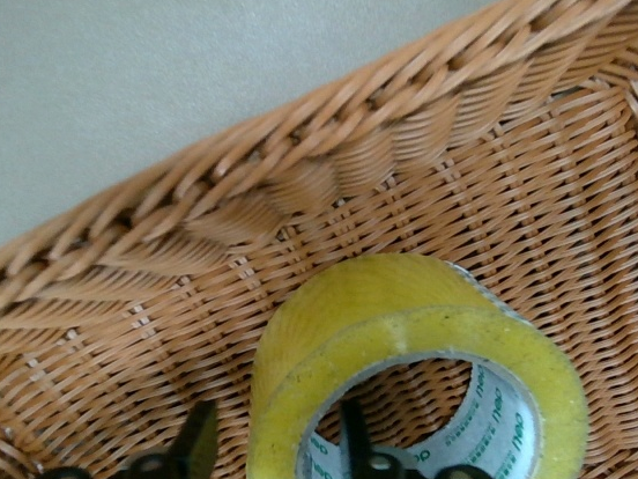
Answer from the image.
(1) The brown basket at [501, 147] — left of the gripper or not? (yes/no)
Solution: No.
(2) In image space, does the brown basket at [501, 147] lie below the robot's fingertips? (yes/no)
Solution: No.
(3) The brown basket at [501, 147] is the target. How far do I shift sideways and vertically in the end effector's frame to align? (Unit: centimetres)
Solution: Right 8.3 cm, up 10.2 cm.
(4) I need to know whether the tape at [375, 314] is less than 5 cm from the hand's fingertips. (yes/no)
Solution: No.
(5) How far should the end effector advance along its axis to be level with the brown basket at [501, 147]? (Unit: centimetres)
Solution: 1.0 cm.
